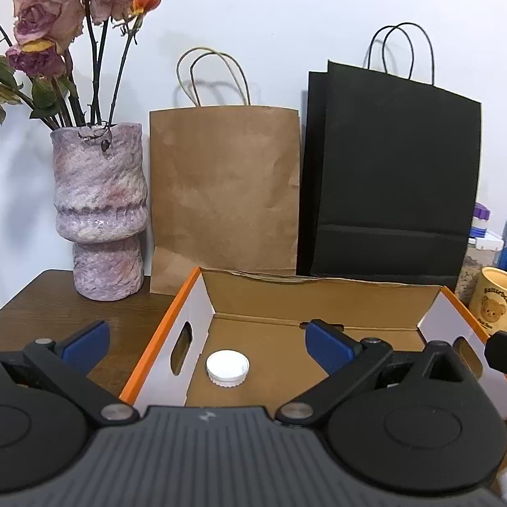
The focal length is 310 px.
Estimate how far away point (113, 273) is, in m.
0.409
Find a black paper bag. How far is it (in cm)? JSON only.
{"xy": [391, 149], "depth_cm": 31.6}
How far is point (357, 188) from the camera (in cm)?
33.6
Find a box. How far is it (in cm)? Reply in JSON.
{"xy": [250, 314], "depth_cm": 38.1}
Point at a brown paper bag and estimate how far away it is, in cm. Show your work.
Location: (225, 165)
Endpoints: (151, 171), (299, 170)
Span in pixels = √((299 − 151)² + (171 − 170)²) = 148 px
Real span ≈ 20.4 cm
Distance from the camera = focal length × real span ÷ span in pixels = 310 × 20.4 ÷ 148 = 42.7 cm
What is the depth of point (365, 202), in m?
0.340
